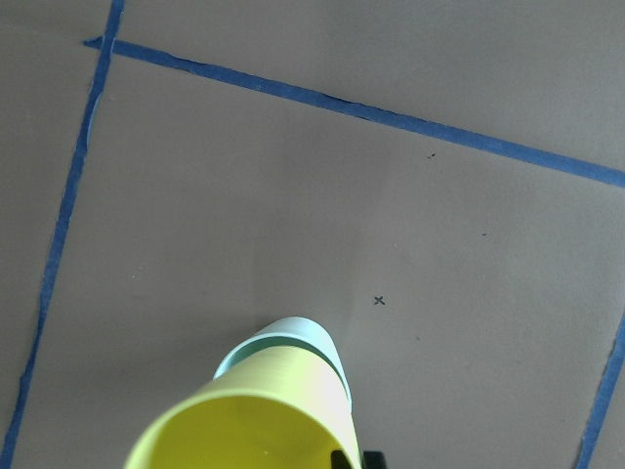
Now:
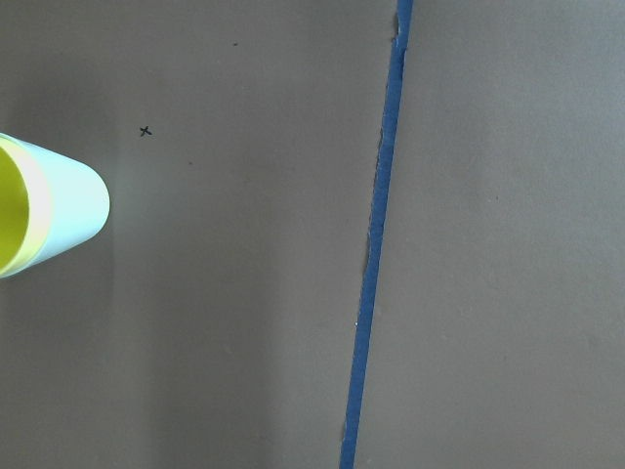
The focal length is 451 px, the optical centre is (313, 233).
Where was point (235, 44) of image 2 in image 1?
[484, 234]
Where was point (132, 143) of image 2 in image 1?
[364, 309]
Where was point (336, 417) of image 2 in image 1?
out of view
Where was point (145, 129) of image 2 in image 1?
[380, 298]
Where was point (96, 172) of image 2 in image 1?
[325, 332]
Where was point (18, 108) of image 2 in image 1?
[260, 258]
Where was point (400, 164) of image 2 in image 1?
out of view
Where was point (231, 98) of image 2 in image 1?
[471, 284]
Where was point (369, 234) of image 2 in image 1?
[583, 437]
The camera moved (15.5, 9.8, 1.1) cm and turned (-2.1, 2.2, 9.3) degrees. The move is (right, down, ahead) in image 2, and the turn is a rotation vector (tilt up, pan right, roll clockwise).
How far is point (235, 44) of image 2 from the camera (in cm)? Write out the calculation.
In image 1: (484, 234)
Lens distortion: small
Corrected for the turn = (484, 234) rotated by (2.1, -2.2, -9.3) degrees = (461, 192)
Shift in x = 461 − 235 = 226 px
Pixels from centre = 461 − 313 = 148 px
Depth = (focal length × move right − pixels from centre × move ahead) ÷ shift = (451 × 15.5 − 148 × 1.1) ÷ 226 = (6990.5 − 162.8) ÷ 226 = 6827.7 ÷ 226 = 30.2 cm
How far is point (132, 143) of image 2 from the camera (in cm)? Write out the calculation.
In image 1: (364, 309)
Lens distortion: small
Corrected for the turn = (364, 309) rotated by (2.1, -2.2, -9.3) degrees = (357, 284)
Shift in x = 357 − 132 = 225 px
Pixels from centre = 357 − 313 = 44 px
Depth = (focal length × move right − pixels from centre × move ahead) ÷ shift = (451 × 15.5 − 44 × 1.1) ÷ 225 = (6990.5 − 48.4) ÷ 225 = 6942.1 ÷ 225 = 30.9 cm
